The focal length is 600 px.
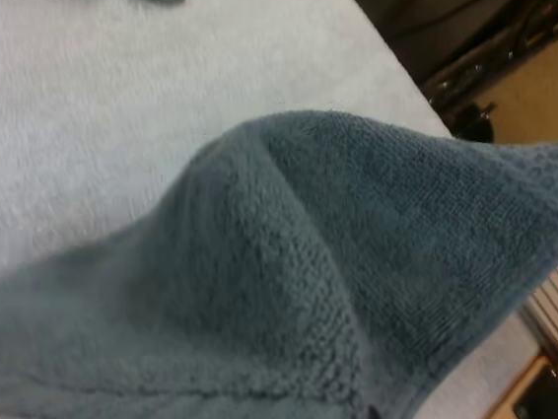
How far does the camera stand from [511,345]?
1.547 ft

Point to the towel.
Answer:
[295,304]

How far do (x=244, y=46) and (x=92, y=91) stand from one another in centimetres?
13.0

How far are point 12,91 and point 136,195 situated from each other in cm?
9.9

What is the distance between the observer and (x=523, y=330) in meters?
0.477

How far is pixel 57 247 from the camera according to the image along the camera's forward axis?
368 mm

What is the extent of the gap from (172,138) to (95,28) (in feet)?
0.305

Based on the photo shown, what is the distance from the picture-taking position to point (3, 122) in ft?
1.247

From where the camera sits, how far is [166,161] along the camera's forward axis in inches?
16.52

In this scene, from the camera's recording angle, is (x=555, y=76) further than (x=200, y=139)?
Yes

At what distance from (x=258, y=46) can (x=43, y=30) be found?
161 mm

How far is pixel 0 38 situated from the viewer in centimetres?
39.7

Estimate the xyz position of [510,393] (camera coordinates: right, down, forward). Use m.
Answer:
(0.177, 0.141, 0.454)

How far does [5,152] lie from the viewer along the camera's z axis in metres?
0.375

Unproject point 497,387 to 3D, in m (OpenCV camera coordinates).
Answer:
(0.167, 0.136, 0.453)

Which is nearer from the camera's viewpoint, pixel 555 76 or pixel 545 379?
pixel 545 379

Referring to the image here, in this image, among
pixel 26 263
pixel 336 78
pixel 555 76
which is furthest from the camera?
pixel 555 76

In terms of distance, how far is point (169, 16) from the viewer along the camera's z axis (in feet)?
1.512
